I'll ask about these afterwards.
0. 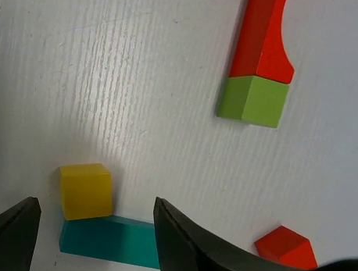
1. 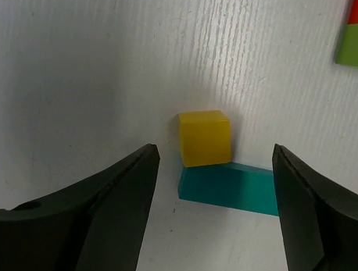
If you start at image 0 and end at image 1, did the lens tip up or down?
Down
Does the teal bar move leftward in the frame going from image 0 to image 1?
No
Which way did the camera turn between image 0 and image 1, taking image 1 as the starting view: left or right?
Right
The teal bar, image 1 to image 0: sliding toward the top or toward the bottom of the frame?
Toward the bottom
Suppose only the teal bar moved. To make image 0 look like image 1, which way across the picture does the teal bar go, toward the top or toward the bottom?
Toward the top
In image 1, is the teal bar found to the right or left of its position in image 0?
Right
